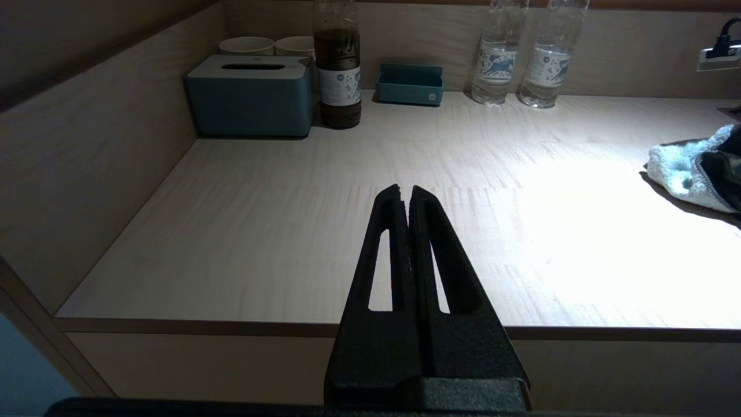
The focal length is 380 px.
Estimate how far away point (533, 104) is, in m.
0.675
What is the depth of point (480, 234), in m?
0.399
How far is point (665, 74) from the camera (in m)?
0.699
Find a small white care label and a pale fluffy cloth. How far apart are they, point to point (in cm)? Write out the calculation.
Small white care label: pixel (338, 81), depth ≈ 53.9 cm
Pale fluffy cloth: pixel (672, 167), depth ≈ 47.5 cm
Offset in the image plane ≈ 45.1 cm
Depth offset = 53.9 - 47.5 = 6.4 cm
Distance = sqrt(offset in the image plane^2 + depth offset^2) = sqrt(45.1^2 + 6.4^2) = 45.6 cm
